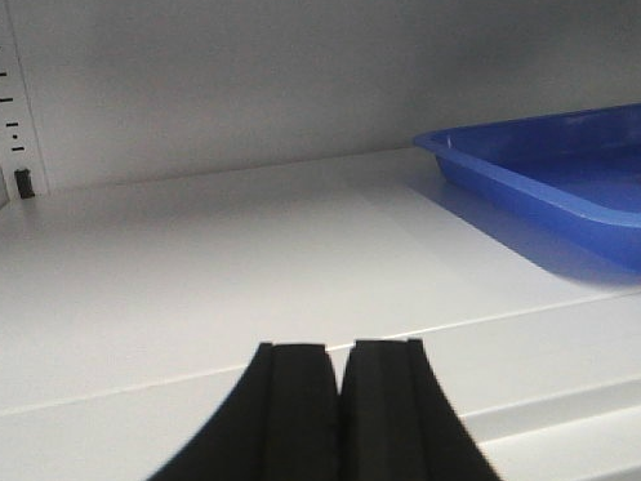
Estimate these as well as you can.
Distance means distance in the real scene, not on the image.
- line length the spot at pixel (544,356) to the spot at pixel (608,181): 24.0 centimetres.
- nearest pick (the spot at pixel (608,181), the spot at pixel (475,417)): The spot at pixel (475,417).
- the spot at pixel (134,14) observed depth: 52.1 centimetres.
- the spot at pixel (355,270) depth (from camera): 31.6 centimetres.
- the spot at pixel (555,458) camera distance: 18.4 centimetres.
